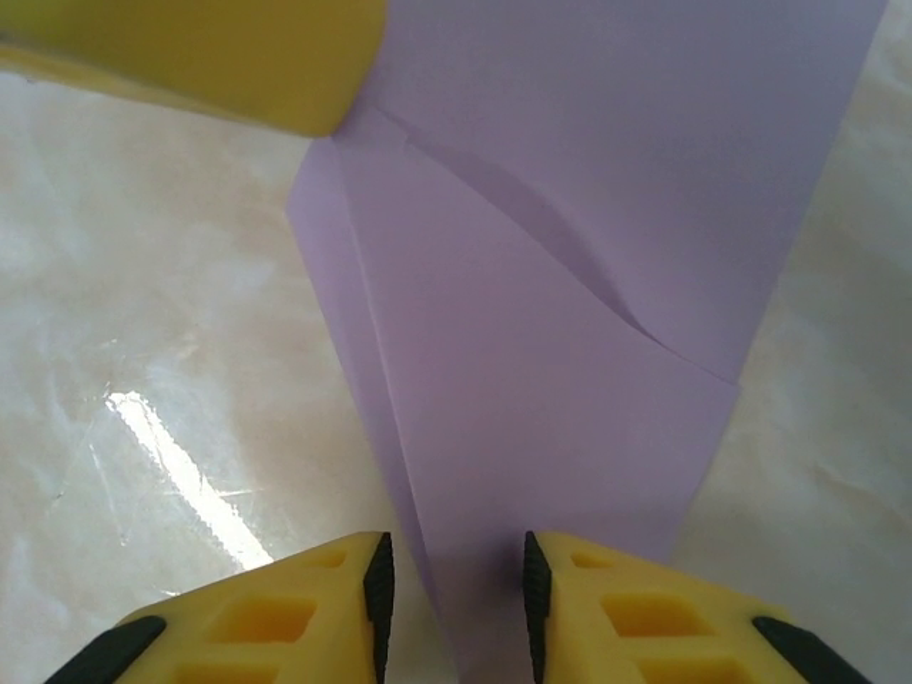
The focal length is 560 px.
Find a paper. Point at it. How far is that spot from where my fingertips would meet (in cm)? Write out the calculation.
Where the fingertips would meet: pixel (460, 560), depth ≈ 9.3 cm
Paper: pixel (546, 221), depth ≈ 11.4 cm
Forward = object depth - fingertip depth = 11.4 - 9.3 = 2.1 cm
Right of the fingertips ≈ 1.8 cm
Down from the fingertips ≈ -6.1 cm
Straight-line distance = √(forward² + right² + down²) = √(2.1² + 1.8² + (-6.1)²) = 6.7 cm
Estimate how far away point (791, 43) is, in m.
0.117
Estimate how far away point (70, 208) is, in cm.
12.2
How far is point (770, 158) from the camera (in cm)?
11.5
